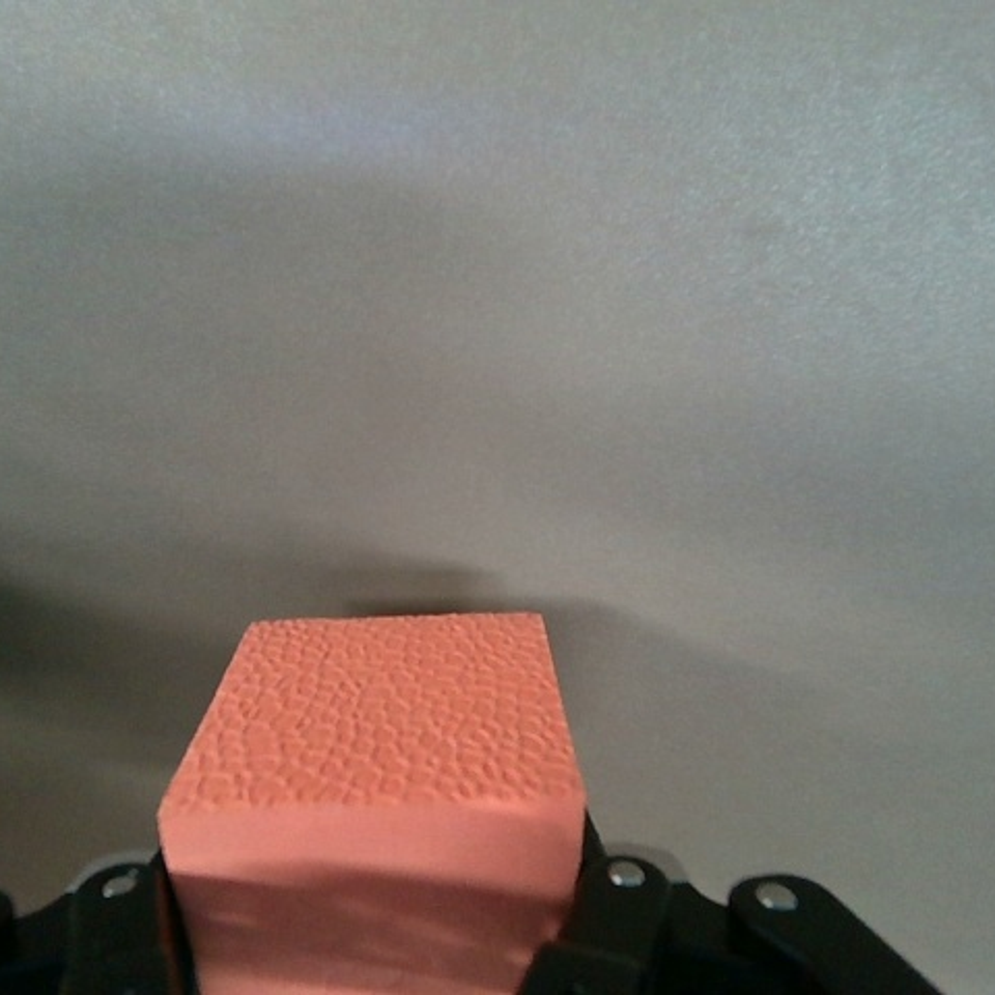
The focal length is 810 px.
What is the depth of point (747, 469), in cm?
17.7
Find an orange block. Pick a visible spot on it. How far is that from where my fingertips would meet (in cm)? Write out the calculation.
Where the fingertips would meet: pixel (393, 792), depth ≈ 16.4 cm
Orange block: pixel (374, 803), depth ≈ 10.6 cm
Ahead = object depth − fingertip depth = 10.6 − 16.4 = -5.8 cm
Right of the fingertips ≈ 0.1 cm
Down from the fingertips ≈ -1.9 cm
Total distance = √(ahead² + right² + down²) = √((-5.8)² + 0.1² + (-1.9)²) = 6.1 cm
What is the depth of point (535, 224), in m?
0.164
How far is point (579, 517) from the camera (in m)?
0.184
